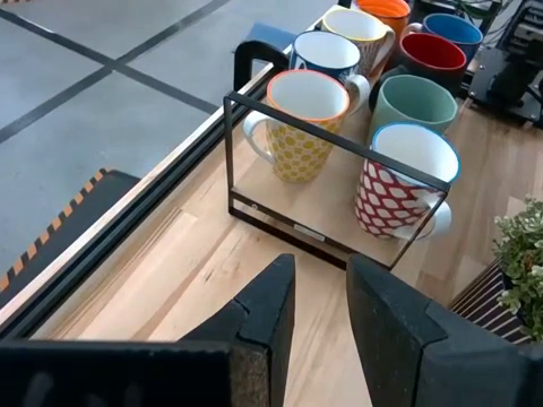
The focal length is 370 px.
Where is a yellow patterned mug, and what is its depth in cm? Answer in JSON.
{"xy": [306, 94], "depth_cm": 40.2}
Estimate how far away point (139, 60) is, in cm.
210.5
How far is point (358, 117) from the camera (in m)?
0.545
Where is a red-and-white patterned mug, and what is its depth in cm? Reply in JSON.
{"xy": [396, 199], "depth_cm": 34.4}
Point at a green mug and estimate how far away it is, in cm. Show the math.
Pixel: (416, 101)
Edge pixels: (375, 106), (455, 102)
Span in the image = sqrt((455 - 375)**2 + (106 - 102)**2) = 80 px
True span ~ 9.8 cm
Distance from the camera = focal length * true span / span in the image = 370 * 9.8 / 80 = 45.3 cm
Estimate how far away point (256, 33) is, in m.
2.388
